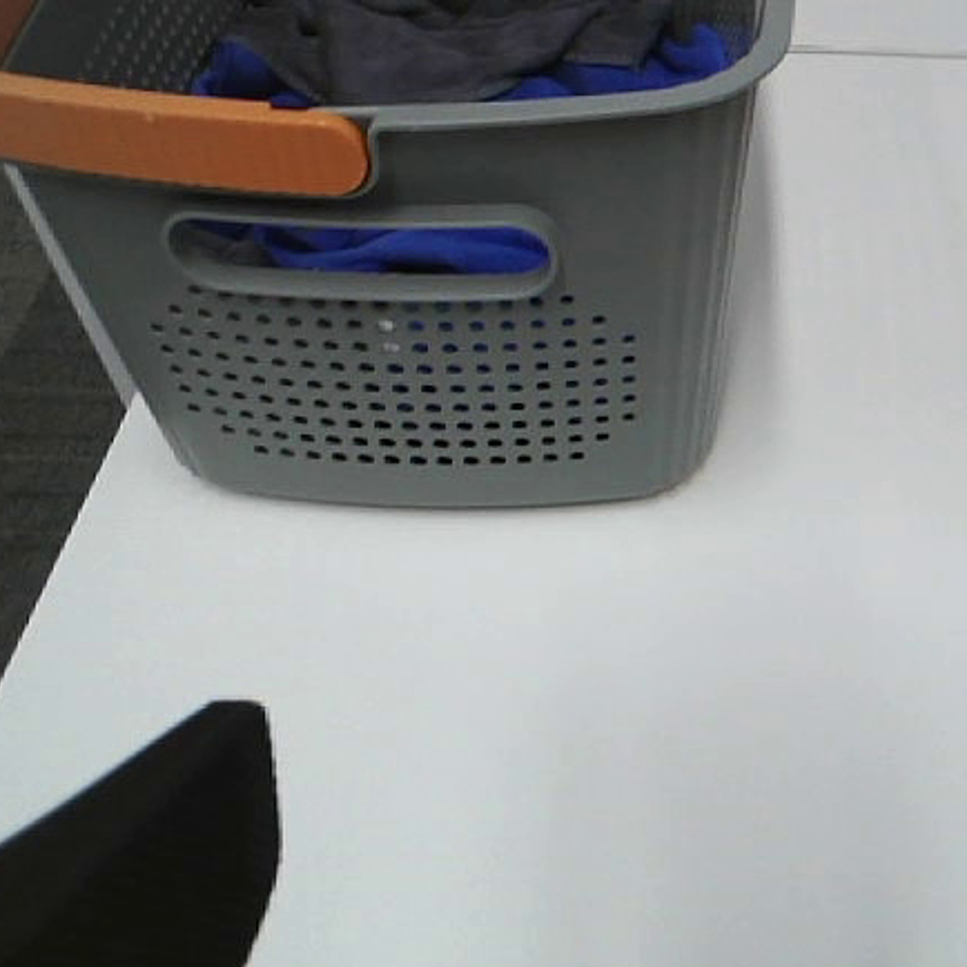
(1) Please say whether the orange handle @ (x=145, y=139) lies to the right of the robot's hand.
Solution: no
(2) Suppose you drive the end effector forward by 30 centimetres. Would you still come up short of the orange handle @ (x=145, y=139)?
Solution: no
